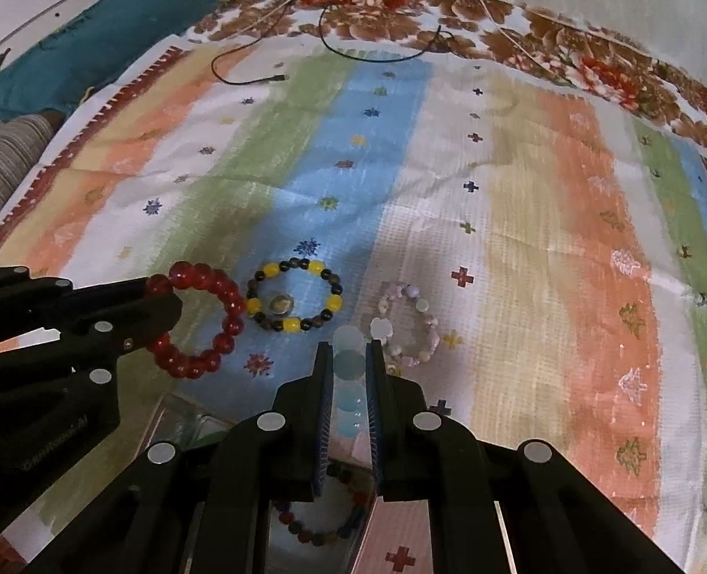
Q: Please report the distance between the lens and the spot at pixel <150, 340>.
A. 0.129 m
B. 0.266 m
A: A
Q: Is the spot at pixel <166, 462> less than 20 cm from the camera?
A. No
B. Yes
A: B
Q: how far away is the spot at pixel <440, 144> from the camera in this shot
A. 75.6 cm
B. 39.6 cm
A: B
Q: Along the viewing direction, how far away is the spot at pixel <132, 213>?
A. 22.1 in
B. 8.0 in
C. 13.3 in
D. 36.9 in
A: C
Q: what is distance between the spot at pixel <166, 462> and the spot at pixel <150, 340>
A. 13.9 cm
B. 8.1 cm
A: B
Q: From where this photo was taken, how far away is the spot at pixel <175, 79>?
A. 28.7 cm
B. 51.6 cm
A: B
